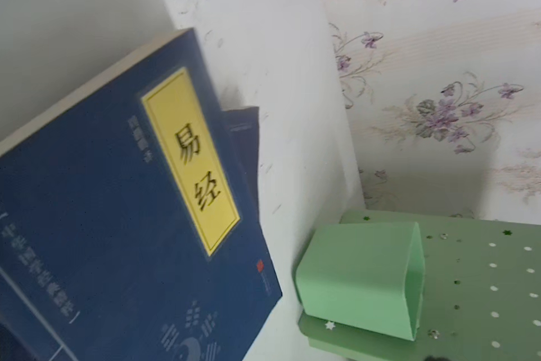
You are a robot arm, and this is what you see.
### Suppose a fan blew on the navy book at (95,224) from the side that faces away from the centre of the picture. Which way would it get pushed, left or right?
A. right
B. left
A

### After turning this image 90 degrees to the left, is the navy book in the bottom or top half?
A. top
B. bottom
B

